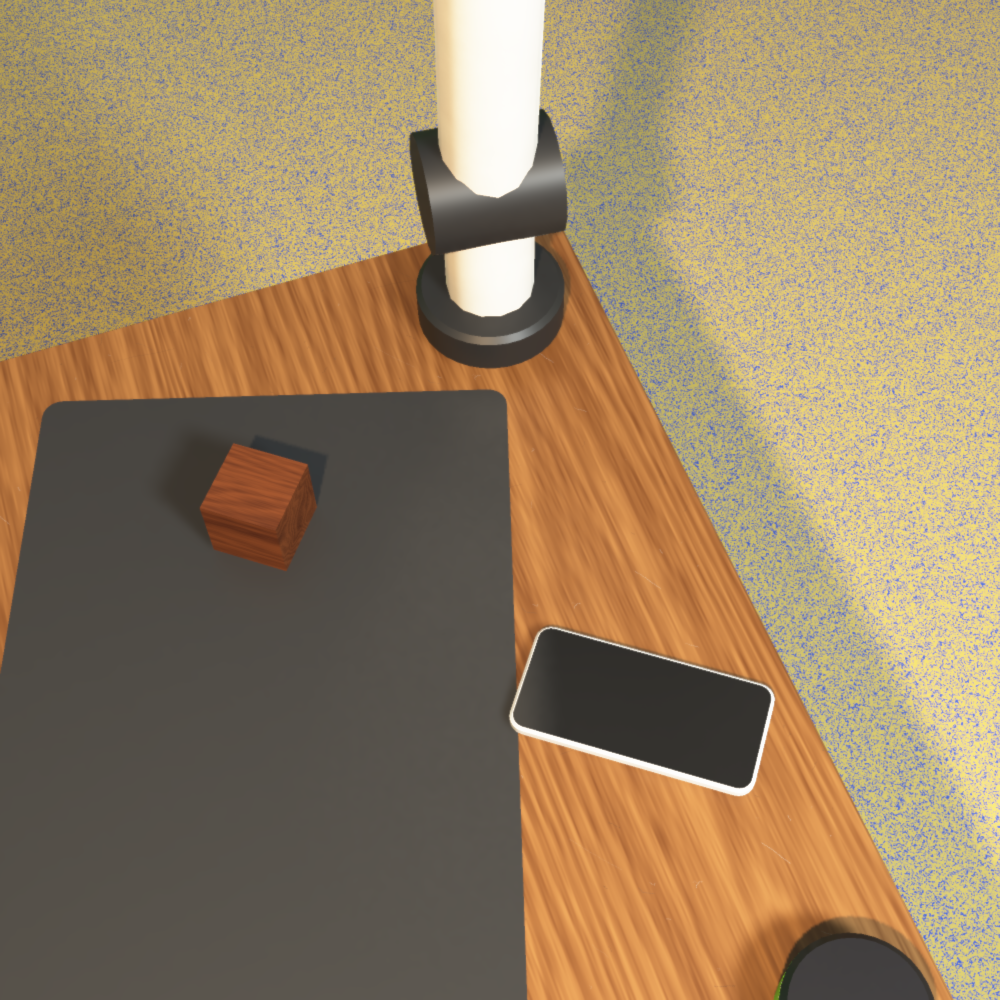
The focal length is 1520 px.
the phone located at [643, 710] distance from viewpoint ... 94 cm
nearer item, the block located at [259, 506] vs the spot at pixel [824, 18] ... the block located at [259, 506]
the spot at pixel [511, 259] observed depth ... 103 cm
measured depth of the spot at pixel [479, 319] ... 107 cm
